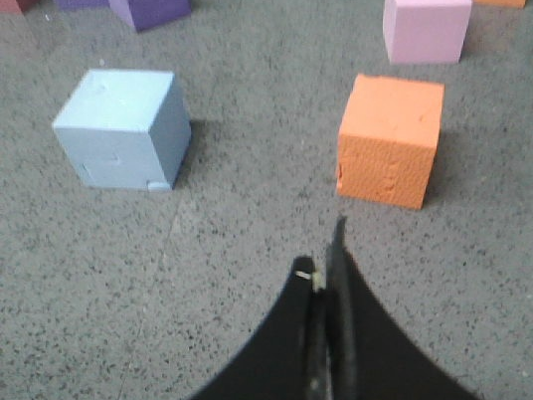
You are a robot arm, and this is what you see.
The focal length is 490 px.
Cutting away the image from the top down, is the red-pink cube @ (428, 1) gone before the orange cube @ (390, 127)?
yes
Gust hitting the red-pink cube @ (428, 1) on its outward-facing side: would it move left or right in the photo?
left
Which word, right or left, makes 'the orange cube @ (390, 127) is not to the ___ of the gripper' true from the camera's view?
left
Which of the red-pink cube @ (428, 1) or the orange cube @ (390, 127) would a wiper moving upward from the image's bottom border reach sooner?
the orange cube
